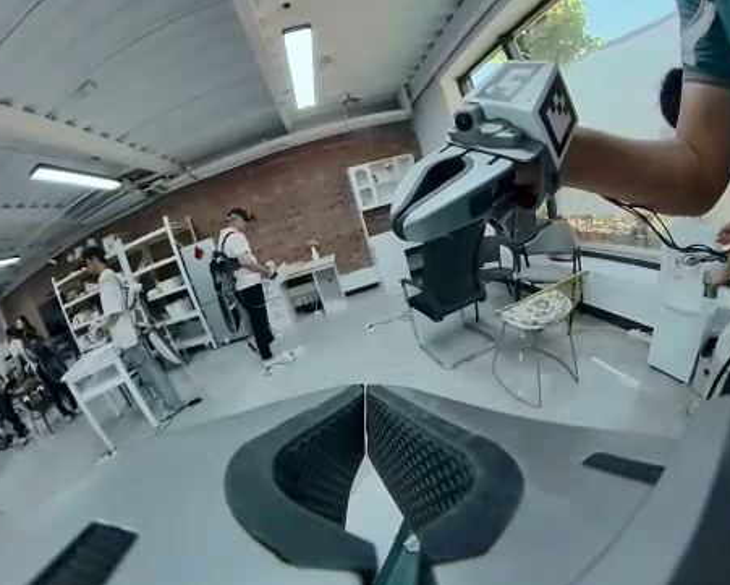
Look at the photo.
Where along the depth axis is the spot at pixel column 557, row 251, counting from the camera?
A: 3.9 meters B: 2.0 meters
B: 2.0 meters
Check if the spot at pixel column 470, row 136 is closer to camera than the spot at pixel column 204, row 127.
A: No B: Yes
B: Yes
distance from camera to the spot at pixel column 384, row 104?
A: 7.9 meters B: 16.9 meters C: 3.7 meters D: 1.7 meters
C: 3.7 meters
